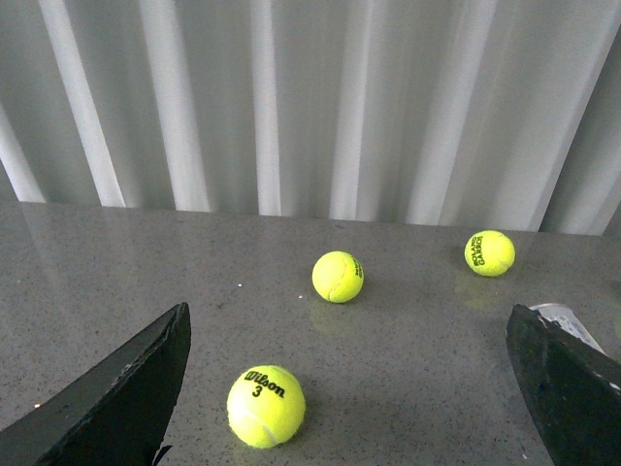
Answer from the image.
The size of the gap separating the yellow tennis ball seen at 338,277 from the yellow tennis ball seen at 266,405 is 6 inches.
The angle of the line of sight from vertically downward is 60°.
